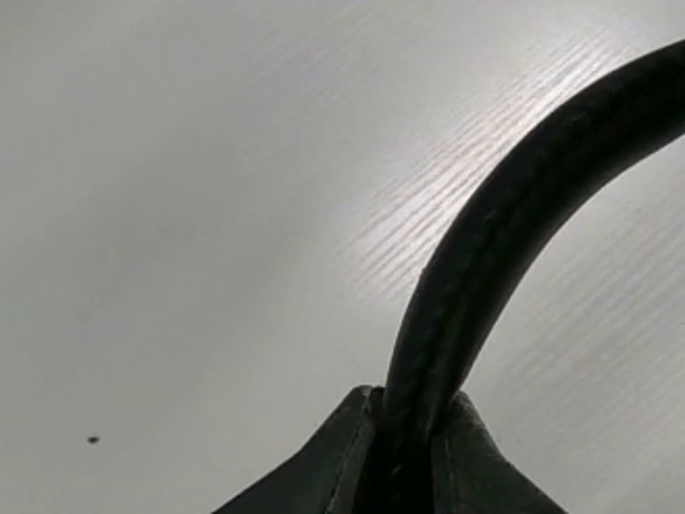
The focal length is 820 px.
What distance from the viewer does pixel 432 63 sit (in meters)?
0.412

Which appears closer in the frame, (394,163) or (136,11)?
(394,163)

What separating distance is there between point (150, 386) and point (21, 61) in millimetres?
190

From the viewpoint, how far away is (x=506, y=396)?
1.196 ft

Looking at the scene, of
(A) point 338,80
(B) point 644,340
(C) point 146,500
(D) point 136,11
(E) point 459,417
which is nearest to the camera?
(E) point 459,417

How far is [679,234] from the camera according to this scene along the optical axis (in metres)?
0.367

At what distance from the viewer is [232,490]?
379mm

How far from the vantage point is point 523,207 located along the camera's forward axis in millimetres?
123

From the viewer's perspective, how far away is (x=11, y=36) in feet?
1.515

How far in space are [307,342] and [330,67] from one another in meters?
0.140

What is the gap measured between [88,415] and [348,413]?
302mm

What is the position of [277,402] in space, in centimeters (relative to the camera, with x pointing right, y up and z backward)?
(-3.0, -6.9, -38.5)

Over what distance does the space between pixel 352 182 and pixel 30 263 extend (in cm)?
16.7

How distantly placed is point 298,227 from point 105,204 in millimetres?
100

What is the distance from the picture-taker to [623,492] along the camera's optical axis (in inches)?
13.55

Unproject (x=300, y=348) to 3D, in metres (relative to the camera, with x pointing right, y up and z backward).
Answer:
(-0.019, -0.044, -0.389)

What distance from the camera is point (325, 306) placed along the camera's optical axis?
1.287 ft

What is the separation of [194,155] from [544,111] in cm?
17.5

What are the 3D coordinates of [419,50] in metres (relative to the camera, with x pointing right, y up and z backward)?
(0.040, 0.103, -0.415)

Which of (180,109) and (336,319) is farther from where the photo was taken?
(180,109)

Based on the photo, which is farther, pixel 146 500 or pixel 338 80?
pixel 338 80

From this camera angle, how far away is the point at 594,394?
1.172 ft

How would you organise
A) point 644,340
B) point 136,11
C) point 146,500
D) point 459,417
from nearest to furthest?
point 459,417 < point 644,340 < point 146,500 < point 136,11
